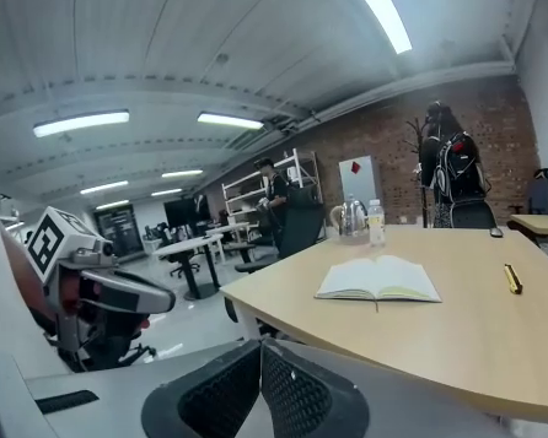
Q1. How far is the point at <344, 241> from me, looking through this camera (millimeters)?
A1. 868 mm

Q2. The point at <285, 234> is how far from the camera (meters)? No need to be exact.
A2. 1.42 m

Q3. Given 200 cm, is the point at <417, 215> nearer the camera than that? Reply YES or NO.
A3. NO

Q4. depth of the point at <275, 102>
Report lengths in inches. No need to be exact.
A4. 126 in

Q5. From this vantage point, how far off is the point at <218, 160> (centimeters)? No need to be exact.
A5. 530 cm

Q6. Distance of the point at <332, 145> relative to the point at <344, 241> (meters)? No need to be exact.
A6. 3.32 m

